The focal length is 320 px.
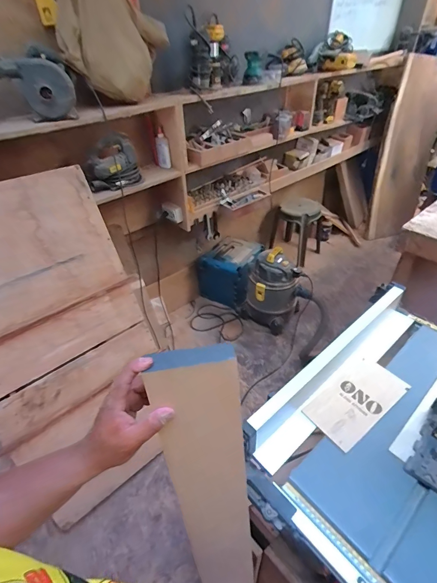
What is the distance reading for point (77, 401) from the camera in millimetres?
1146

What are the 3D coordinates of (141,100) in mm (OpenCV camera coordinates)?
(-283, -704, 1173)

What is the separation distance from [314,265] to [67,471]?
2.388 metres

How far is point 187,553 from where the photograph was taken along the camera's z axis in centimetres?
116.9

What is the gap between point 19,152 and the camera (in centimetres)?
99.1

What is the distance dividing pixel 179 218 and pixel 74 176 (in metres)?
0.603

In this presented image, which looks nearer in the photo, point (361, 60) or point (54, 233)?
point (54, 233)

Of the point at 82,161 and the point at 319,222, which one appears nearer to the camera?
the point at 82,161

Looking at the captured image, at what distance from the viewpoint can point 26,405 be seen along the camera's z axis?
3.524ft

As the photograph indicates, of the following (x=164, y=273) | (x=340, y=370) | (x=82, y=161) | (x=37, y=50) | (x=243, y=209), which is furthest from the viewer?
(x=164, y=273)

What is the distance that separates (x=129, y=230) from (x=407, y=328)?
128.9 centimetres

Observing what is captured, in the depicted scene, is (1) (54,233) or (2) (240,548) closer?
(2) (240,548)

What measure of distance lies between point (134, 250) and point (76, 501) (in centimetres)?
116.3

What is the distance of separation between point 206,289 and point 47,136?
52.75 inches

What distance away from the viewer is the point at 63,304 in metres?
1.106

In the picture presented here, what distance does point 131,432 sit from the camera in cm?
37.1

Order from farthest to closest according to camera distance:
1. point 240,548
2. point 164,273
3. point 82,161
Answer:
point 164,273, point 82,161, point 240,548

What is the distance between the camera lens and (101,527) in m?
1.214

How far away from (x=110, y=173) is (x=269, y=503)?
3.936 feet

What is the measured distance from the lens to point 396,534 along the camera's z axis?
1.635ft

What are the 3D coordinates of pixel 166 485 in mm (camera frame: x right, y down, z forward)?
(-223, 824, 1355)

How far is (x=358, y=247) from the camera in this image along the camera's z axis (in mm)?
2645

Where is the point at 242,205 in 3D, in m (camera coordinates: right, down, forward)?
(0.131, -0.462, 1.725)
